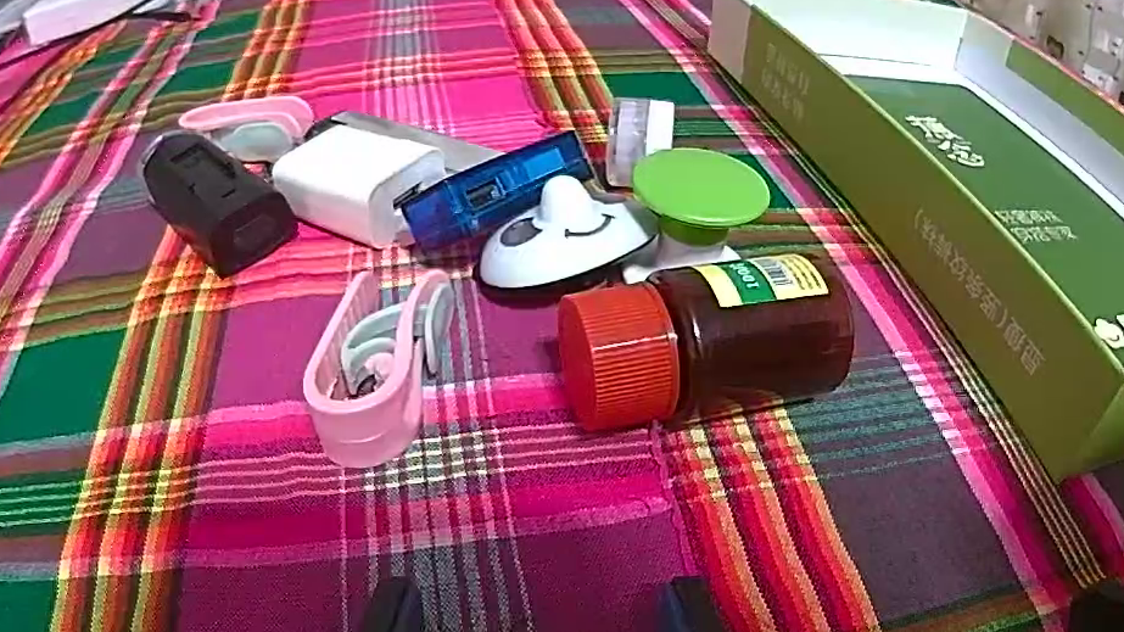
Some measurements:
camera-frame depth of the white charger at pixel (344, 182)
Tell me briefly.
Estimated at 19.2 cm.
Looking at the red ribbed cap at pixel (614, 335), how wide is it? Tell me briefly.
Close to 2.3 cm.
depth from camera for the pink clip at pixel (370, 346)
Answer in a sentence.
The camera is 15.2 cm from the pink clip at pixel (370, 346).
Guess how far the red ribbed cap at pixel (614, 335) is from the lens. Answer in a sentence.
It's roughly 13.6 cm from the lens.
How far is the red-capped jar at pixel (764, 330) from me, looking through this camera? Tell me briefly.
About 13.8 cm from the camera.
